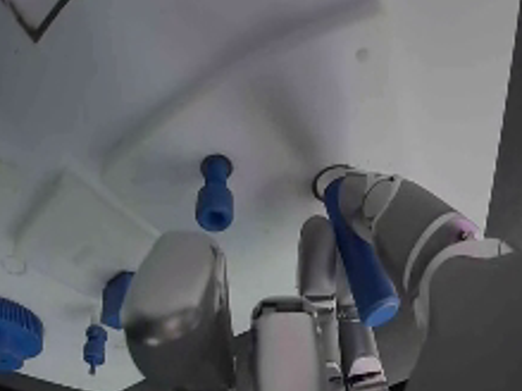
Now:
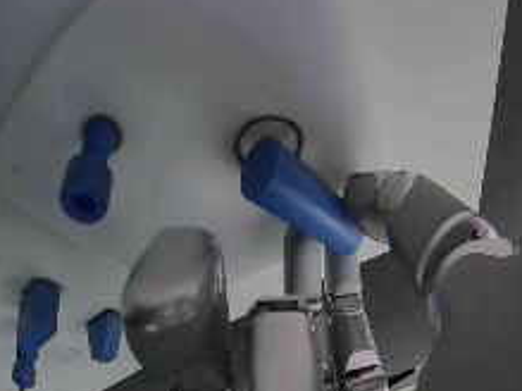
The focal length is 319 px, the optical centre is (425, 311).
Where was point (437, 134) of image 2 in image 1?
[455, 169]
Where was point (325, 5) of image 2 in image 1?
[383, 85]
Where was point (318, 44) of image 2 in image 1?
[376, 110]
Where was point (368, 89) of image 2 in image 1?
[407, 139]
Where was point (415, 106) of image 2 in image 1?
[440, 150]
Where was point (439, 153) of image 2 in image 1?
[457, 183]
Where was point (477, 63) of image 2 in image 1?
[487, 118]
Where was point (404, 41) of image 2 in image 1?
[434, 106]
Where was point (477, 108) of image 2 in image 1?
[487, 149]
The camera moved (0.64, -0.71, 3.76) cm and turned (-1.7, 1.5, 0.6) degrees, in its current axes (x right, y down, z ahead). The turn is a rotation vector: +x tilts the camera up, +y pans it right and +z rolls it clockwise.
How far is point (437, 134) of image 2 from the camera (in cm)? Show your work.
Match in image 1: (455, 169)
Lens distortion: too large to triangulate
Estimated depth ≈ 12.4 cm
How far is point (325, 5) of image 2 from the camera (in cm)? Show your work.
Match in image 1: (383, 85)
Lens distortion: too large to triangulate
Estimated depth ≈ 6.3 cm
